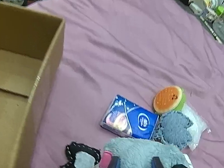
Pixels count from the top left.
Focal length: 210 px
Judging by the image, how wide do you think the orange-and-green burger plush @ (169, 99) is (m)? Digits only.
0.055
Length of the straight line joining the purple bedsheet @ (138, 38) and the grey-blue knitted cloth @ (175, 128) (m)? Digits only.
0.206
